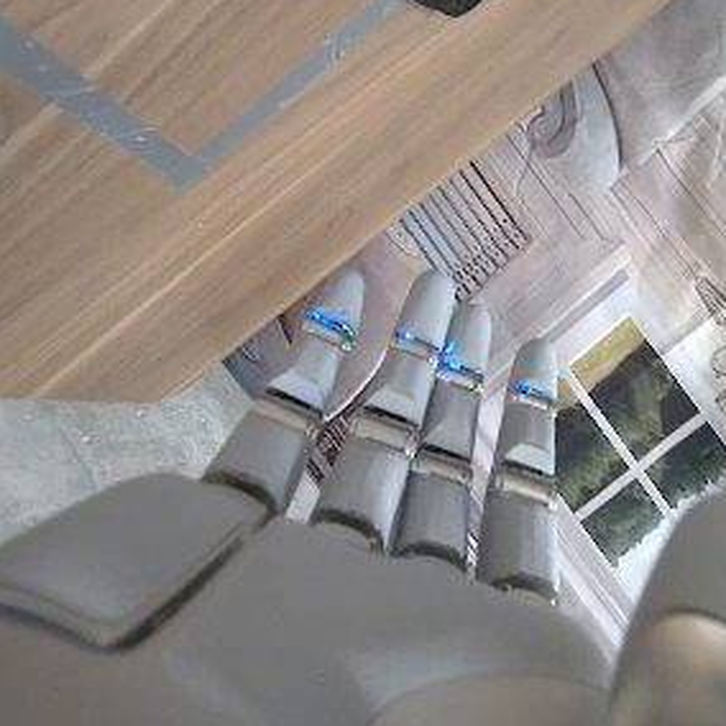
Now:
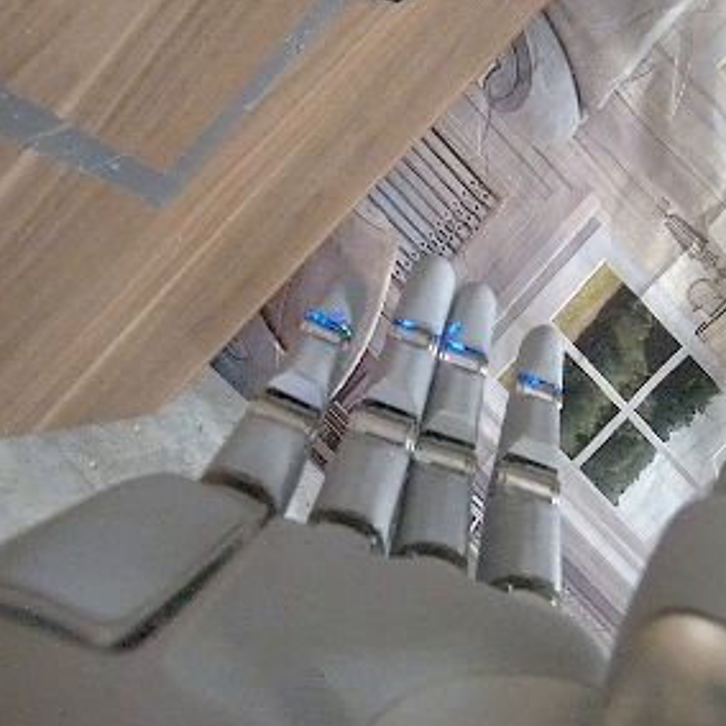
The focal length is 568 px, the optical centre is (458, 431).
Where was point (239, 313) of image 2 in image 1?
[256, 314]
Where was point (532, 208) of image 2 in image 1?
[562, 252]
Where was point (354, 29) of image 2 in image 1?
[399, 45]
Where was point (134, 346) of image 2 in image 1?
[144, 328]
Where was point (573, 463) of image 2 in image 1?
[575, 516]
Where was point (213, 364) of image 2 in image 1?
[226, 363]
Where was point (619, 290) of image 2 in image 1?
[641, 345]
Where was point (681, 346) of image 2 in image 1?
[699, 411]
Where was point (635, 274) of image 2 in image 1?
[659, 332]
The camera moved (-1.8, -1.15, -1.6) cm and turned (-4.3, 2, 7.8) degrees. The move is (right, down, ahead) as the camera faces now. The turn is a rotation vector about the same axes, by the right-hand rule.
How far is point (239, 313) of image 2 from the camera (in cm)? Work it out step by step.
Same point in image 1: (256, 314)
Lens distortion: small, but non-square pixels can throw off triangulation
Depth ≈ 57.0 cm
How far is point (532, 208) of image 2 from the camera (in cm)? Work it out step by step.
Same point in image 1: (562, 252)
Lens distortion: small, but non-square pixels can throw off triangulation
Depth ≈ 60.2 cm
